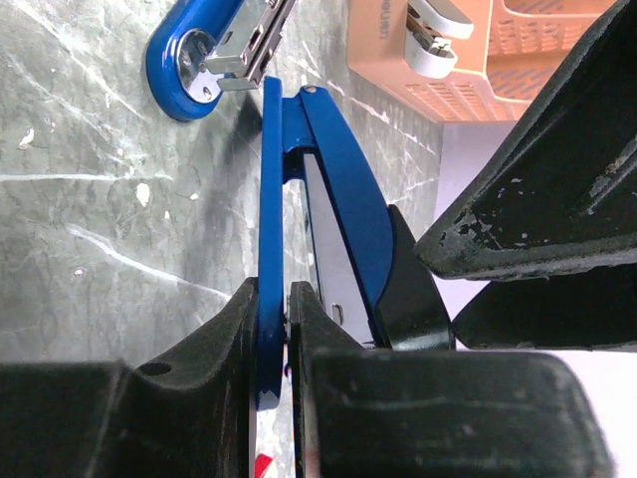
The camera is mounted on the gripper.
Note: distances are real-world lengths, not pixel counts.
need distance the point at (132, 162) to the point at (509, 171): Close to 12.6 cm.
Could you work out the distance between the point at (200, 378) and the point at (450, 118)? ~54.6 cm
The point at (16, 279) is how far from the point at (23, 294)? Close to 0.5 cm.
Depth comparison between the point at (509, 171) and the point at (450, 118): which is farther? The point at (450, 118) is more distant.
